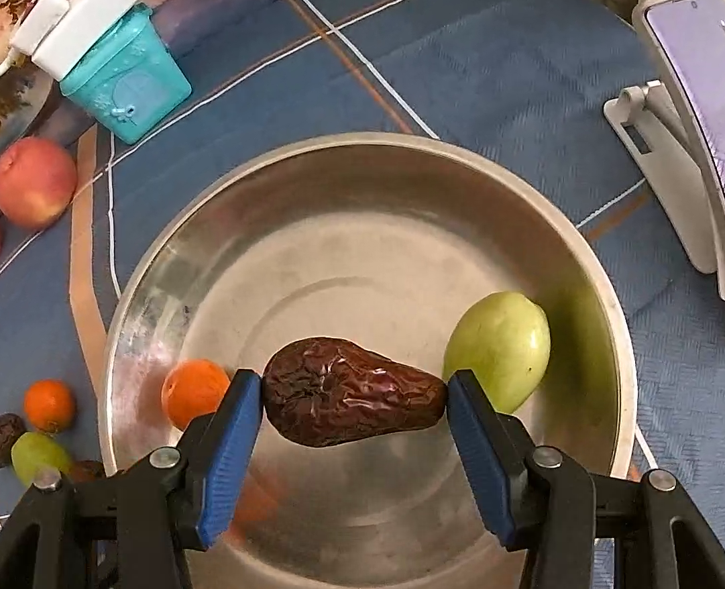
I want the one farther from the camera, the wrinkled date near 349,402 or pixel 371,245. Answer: pixel 371,245
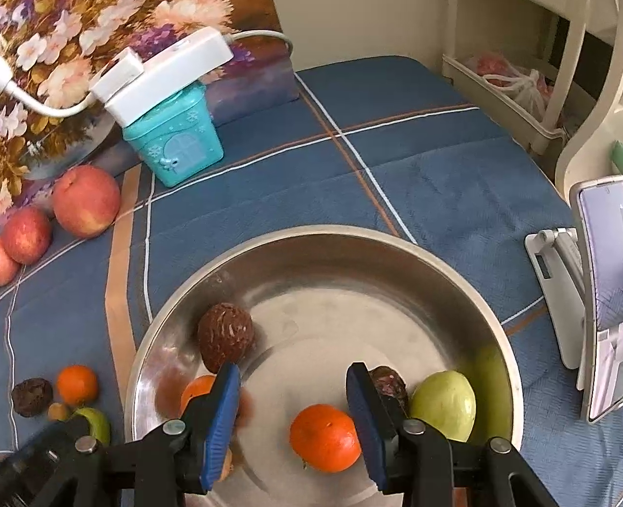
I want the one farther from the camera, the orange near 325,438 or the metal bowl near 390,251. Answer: metal bowl
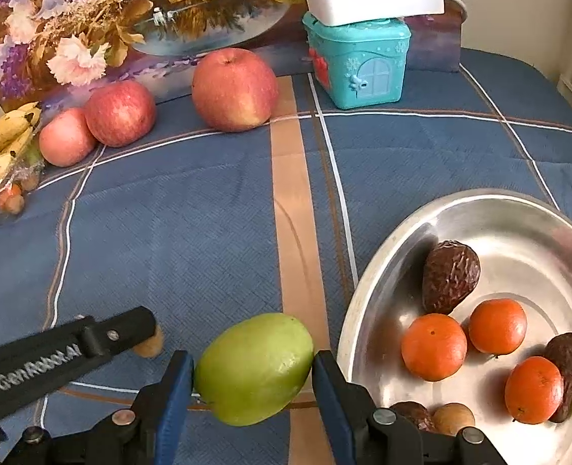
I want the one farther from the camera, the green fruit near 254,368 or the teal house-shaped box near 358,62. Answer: teal house-shaped box
